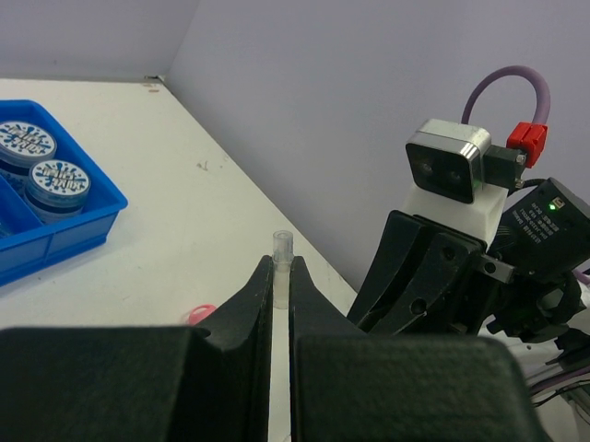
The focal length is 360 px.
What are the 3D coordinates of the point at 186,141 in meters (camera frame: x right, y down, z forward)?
(-0.240, -0.174, 0.756)

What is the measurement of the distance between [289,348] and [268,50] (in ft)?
2.65

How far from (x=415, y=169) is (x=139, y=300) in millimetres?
398

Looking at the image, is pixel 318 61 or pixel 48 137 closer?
pixel 48 137

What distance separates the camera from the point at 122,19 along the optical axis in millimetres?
687

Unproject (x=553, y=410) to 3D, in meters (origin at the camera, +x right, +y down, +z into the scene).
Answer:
(0.664, 0.490, 0.934)

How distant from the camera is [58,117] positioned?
58.8 centimetres

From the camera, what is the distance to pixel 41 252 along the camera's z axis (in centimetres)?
39.6

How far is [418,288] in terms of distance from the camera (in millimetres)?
198

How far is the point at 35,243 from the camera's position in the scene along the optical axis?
374 mm

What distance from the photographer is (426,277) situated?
0.20 metres

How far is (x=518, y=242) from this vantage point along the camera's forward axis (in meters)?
0.25

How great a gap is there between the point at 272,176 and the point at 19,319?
55.2 cm

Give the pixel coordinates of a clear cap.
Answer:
(281,250)

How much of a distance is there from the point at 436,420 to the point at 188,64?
958 millimetres

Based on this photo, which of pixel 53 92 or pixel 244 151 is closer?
pixel 53 92

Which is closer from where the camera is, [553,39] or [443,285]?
[443,285]

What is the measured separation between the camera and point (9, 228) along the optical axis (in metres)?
0.42
